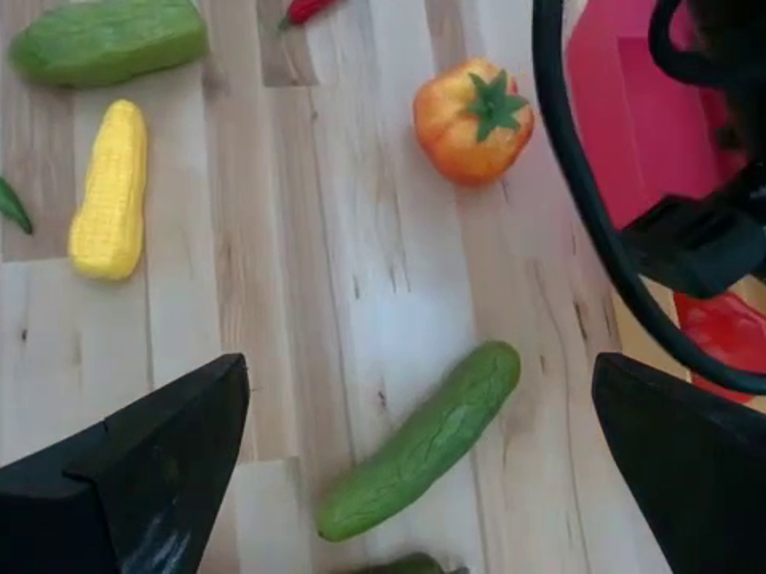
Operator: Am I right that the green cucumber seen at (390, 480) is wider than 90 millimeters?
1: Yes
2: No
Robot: 2
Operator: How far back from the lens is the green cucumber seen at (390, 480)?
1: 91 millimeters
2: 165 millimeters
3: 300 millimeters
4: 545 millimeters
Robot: 3
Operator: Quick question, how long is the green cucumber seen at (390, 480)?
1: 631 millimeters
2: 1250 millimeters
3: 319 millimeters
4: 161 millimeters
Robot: 4
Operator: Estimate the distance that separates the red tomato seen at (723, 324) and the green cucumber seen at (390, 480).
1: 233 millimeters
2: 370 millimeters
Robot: 1
